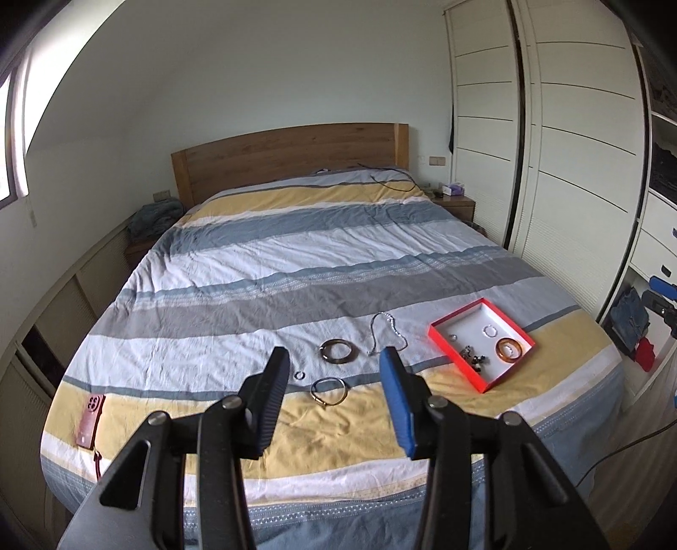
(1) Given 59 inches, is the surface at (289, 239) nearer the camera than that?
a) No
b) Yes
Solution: b
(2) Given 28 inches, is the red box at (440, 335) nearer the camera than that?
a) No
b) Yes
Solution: b
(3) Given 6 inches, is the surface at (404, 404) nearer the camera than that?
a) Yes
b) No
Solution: a
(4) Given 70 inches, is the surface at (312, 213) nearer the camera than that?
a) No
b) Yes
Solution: b
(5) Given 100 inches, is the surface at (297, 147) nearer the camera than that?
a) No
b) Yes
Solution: b
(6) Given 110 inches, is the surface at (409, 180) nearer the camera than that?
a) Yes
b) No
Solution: a
